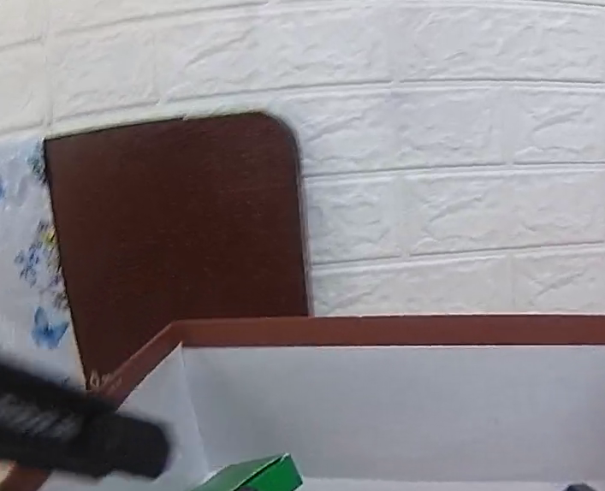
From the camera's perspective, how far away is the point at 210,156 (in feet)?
1.618

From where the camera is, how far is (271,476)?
312 millimetres

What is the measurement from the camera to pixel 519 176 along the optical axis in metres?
0.517

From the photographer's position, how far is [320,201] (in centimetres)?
51.8

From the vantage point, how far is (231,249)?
0.501 meters

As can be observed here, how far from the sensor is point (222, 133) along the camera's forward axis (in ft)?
1.611

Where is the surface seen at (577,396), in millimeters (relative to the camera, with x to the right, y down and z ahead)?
(145, 78, 307)

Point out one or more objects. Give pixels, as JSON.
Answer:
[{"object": "green carton", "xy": [234, 488]}]

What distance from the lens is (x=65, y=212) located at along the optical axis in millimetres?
494

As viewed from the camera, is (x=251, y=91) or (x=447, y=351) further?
(x=251, y=91)

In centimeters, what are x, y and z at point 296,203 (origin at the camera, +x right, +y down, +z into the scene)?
(-0.5, -3.3, 49.8)

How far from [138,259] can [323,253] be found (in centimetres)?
15.1

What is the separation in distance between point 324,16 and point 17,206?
0.949 ft

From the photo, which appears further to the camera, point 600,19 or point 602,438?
point 600,19

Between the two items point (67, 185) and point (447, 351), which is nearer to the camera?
point (447, 351)

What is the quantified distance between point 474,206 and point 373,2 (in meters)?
0.191

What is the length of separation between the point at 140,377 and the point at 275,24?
1.012 ft

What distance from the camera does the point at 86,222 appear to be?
0.496 metres
